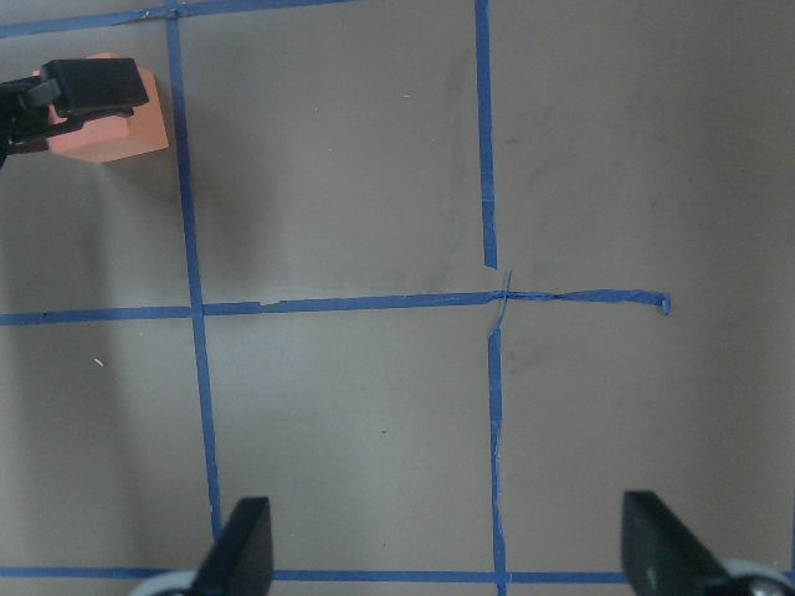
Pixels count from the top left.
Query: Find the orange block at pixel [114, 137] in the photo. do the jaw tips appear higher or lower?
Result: Lower.
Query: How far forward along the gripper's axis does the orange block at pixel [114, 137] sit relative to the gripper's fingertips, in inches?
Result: 10.1 inches.
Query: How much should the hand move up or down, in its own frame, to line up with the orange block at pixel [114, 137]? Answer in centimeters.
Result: 14.6 centimeters up.
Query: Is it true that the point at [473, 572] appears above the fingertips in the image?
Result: No.
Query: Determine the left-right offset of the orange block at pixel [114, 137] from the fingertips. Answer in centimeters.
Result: 21.4 centimeters left.
